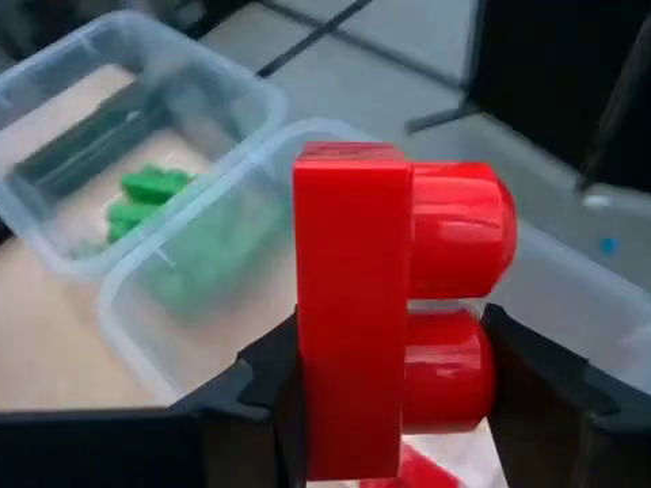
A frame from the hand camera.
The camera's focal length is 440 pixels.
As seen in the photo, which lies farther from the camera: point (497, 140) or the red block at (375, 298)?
Point (497, 140)

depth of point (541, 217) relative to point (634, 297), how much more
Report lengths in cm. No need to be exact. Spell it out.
One hundred nineteen centimetres

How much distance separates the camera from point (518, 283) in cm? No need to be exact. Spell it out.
Twenty-six centimetres

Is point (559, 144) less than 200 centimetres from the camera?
Yes

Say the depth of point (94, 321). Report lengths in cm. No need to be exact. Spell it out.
Forty-three centimetres

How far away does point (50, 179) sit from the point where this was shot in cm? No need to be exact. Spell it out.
Fifty-three centimetres

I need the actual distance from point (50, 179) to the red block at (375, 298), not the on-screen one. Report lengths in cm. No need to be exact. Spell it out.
Fifty-six centimetres

